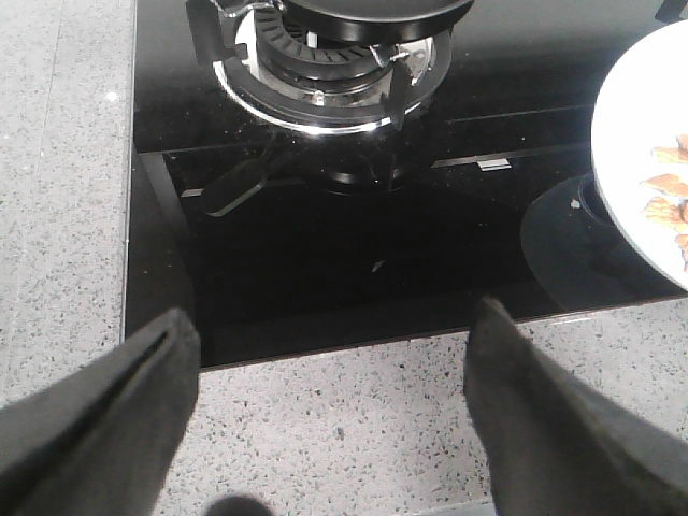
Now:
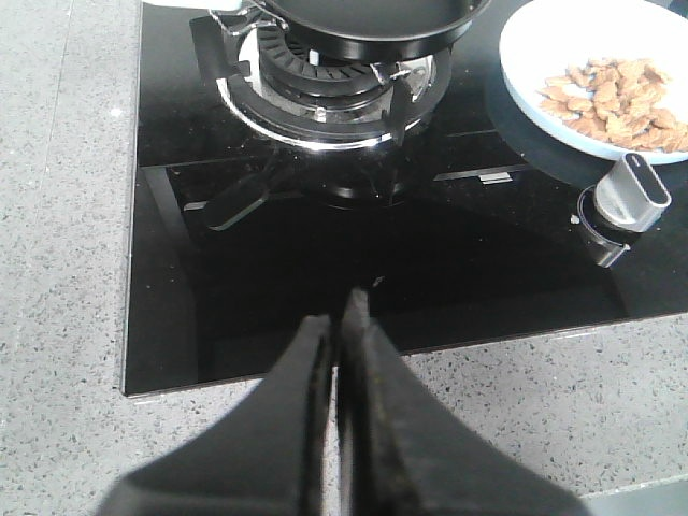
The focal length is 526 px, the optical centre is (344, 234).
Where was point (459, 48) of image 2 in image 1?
[459, 32]
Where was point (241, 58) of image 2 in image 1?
[238, 41]
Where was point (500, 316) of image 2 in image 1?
[500, 301]
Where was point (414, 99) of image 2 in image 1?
[413, 82]
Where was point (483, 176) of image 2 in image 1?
[482, 163]
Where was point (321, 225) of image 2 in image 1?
[320, 210]
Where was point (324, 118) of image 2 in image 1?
[322, 102]
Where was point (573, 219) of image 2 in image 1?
[574, 204]
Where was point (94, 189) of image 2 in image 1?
[89, 174]
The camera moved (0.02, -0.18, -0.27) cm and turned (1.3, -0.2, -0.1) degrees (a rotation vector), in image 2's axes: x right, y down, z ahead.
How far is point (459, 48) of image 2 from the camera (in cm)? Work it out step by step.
Match in image 1: (459, 32)
Lens distortion: small
Corrected for the turn = (459, 32) rotated by (-1.3, 0.2, 0.1) degrees = (460, 46)
Shift in y = 46 - 48 = -2 px, too small to triangulate
Depth ~ 44.9 cm
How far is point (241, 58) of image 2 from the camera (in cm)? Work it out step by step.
Match in image 1: (238, 41)
Lens distortion: small
Corrected for the turn = (238, 41) rotated by (-1.3, 0.2, 0.1) degrees = (241, 54)
Shift in y = 54 - 58 = -4 px, too small to triangulate
Depth ~ 39.2 cm
